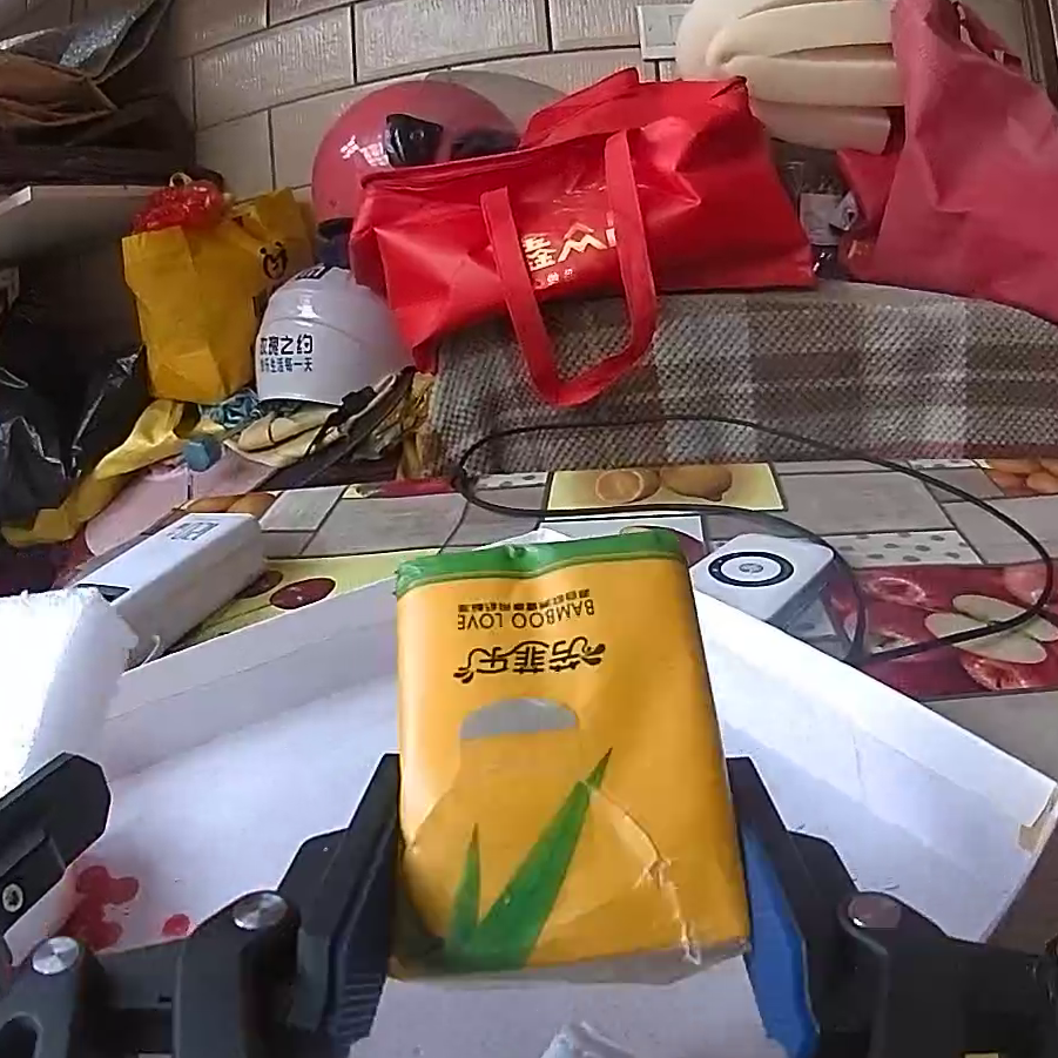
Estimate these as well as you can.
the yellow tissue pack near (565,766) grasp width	1.9 in
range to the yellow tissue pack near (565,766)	4.0 in
